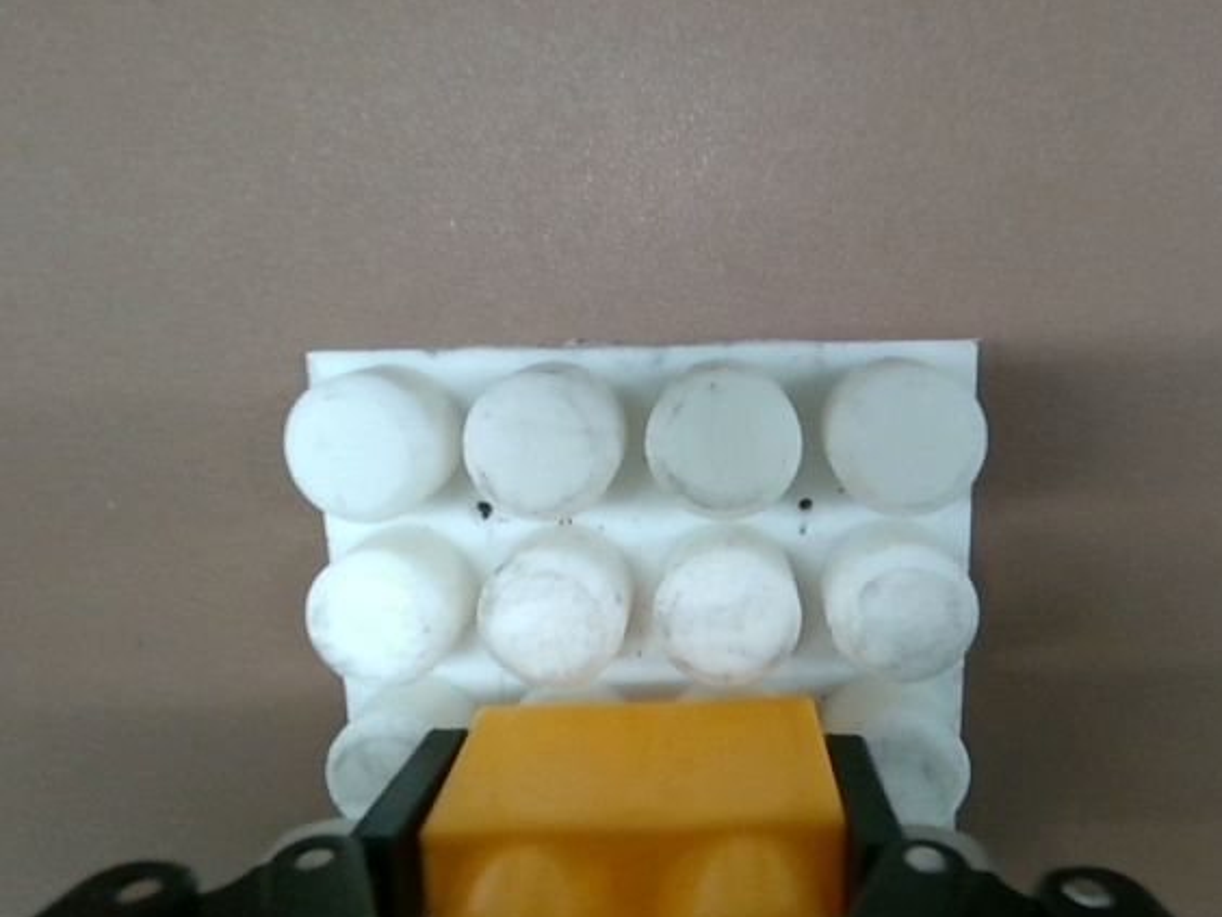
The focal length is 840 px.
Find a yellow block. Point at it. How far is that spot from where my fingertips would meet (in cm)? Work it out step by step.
Where the fingertips would meet: at (647, 769), depth: about 16.4 cm
Yellow block: at (633, 831), depth: about 11.4 cm
Forward = object depth - fingertip depth = 11.4 - 16.4 = -5.0 cm
Right of the fingertips: about 0.1 cm
Down from the fingertips: about -1.1 cm
Straight-line distance = sqrt(forward^2 + right^2 + down^2) = sqrt((-5.0)^2 + 0.1^2 + (-1.1)^2) = 5.1 cm
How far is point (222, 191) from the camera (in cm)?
16.1
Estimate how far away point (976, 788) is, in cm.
18.5
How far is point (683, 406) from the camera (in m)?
0.148
